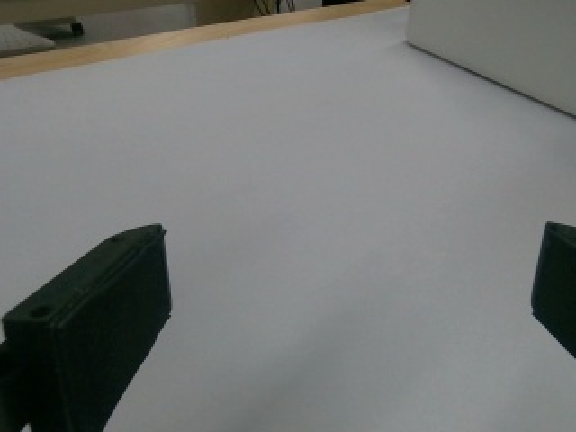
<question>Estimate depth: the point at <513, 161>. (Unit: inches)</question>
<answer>11.1 in</answer>
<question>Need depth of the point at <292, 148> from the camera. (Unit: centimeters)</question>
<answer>27.6 cm</answer>
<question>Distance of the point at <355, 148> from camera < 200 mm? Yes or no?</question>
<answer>No</answer>
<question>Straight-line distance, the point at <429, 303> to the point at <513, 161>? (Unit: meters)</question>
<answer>0.162 m</answer>
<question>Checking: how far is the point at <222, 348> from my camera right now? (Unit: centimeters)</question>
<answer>16.6 cm</answer>
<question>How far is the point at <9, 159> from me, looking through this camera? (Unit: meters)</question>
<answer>0.248 m</answer>
